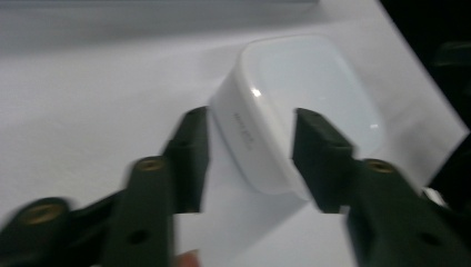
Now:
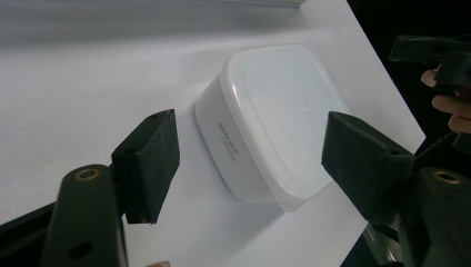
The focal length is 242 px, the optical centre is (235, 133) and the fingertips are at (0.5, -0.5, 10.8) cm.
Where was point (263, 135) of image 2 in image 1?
[278, 125]
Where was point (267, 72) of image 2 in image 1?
[282, 64]
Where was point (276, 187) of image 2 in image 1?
[292, 176]
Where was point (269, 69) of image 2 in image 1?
[284, 61]
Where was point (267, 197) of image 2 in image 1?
[283, 187]
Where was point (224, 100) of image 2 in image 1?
[240, 94]
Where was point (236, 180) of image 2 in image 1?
[253, 171]
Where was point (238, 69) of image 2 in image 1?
[252, 62]
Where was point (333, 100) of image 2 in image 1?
[353, 89]
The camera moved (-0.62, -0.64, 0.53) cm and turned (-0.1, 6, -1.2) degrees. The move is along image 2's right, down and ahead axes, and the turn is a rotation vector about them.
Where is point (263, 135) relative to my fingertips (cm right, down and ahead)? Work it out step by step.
Same point in image 1: (278, 125)
Lens distortion: small
Without the rotation = (278, 125) rotated by (0.1, -6, 1.2) degrees = (252, 125)
Parallax in x = 252 − 263 = -11 px
Pixels from centre = 252 − 235 = 17 px
Depth = (focal length × move right − pixels from centre × move ahead) ÷ parallax = (242 × (-0.62) − 17 × 0.53) ÷ (-11) = (-150.04 − 9.01) ÷ (-11) = -159.05 ÷ (-11) = 14.5 cm
Right of the camera = (x − centre x) × depth ÷ focal length = (263 − 235) × 14.5 ÷ 242 = 1.7 cm
Down from the camera = (y − centre y) × depth ÷ focal length = (135 − 133) × 14.5 ÷ 242 = 0.1 cm
From the fingertips = (right, down, depth) − fingertips = (1.7, 0.1, 14.5) − (0.5, -0.5, 10.8) = (1.2, 0.6, 3.7) cm
Is that point where the fingertips would close? no
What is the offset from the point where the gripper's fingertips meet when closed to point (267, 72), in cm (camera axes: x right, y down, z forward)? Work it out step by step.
Same point in image 1: (282, 64)
Lens distortion: small
Without the rotation = (282, 64) rotated by (0.1, -6, 1.2) degrees = (258, 65)
Parallax in x = 258 − 267 = -9 px, too small to triangulate
Estimated depth ≈ 17.4 cm
Right of the camera = (x − centre x) × depth ÷ focal length = (267 − 235) × 17.4 ÷ 242 = 2.3 cm
Down from the camera = (y − centre y) × depth ÷ focal length = (72 − 133) × 17.4 ÷ 242 = -4.4 cm
From the fingertips = (right, down, depth) − fingertips = (2.3, -4.4, 17.4) − (0.5, -0.5, 10.8) = (1.8, -3.9, 6.6) cm
Is that point where the fingertips would close? no
